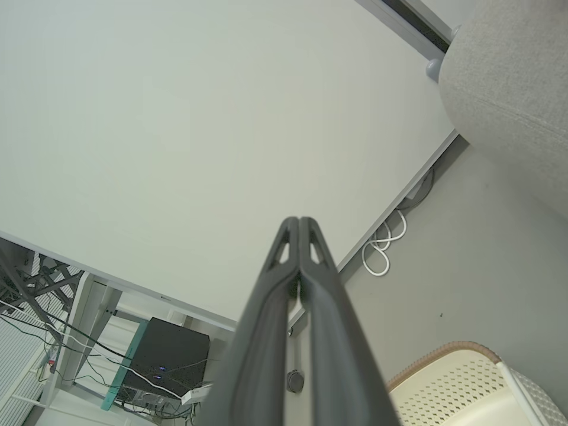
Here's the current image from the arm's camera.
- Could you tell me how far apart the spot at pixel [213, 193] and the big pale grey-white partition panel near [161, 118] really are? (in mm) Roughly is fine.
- 216mm.
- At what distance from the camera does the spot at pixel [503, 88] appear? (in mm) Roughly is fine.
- 256mm.
